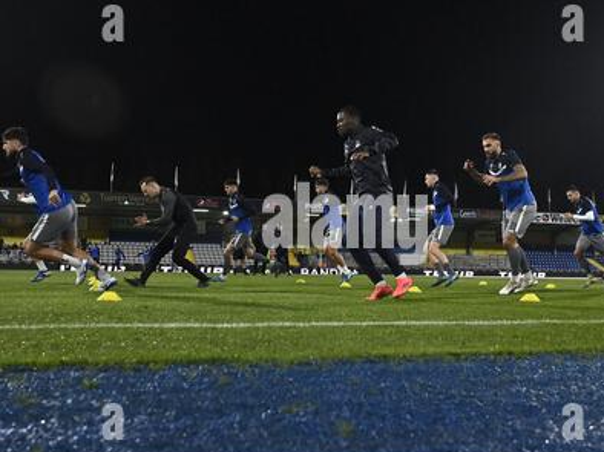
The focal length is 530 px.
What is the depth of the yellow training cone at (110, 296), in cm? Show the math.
Opposite edges: (97, 298), (121, 298)
Real size ≈ 28.2 cm
Size in pixels = 121 - 97 = 24 px
Depth = focal length · real size / size in pixels = 530 · 28.2 / 24 = 622.8 cm
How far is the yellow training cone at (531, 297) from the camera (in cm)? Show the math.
Opposite edges: (519, 298), (540, 299)
Real size ≈ 27.7 cm
Size in pixels = √((540 - 519)² + (299 - 298)²) = 21 px
Depth = focal length · real size / size in pixels = 530 · 27.7 / 21 = 699.1 cm
